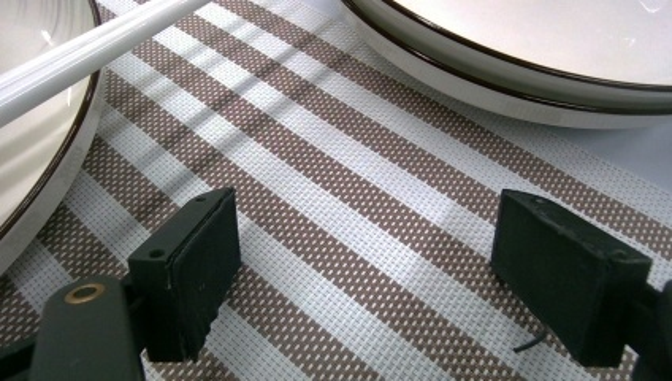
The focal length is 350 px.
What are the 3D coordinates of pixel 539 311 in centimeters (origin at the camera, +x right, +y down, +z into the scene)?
(4.1, 2.5, 7.0)

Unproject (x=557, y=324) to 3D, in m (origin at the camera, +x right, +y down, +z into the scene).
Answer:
(0.042, 0.025, 0.065)

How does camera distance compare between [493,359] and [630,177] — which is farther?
[630,177]

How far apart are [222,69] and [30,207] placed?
8.5 centimetres

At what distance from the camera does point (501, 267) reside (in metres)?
0.09

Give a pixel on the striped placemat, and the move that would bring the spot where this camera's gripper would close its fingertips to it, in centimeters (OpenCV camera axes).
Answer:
[333, 207], offset (-1.0, -0.2, -0.4)

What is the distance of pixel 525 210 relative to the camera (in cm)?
7.5

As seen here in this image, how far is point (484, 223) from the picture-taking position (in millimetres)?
108

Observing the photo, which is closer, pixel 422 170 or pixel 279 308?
pixel 279 308

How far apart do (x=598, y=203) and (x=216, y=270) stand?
118 millimetres

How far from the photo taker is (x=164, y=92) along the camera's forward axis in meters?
0.13

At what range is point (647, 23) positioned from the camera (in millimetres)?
141

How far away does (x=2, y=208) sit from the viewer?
0.10m

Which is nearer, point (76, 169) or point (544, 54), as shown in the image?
point (76, 169)

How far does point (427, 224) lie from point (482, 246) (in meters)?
0.02

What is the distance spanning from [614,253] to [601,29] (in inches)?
5.16

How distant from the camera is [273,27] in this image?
15.1cm

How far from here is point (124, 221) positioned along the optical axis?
0.11 meters
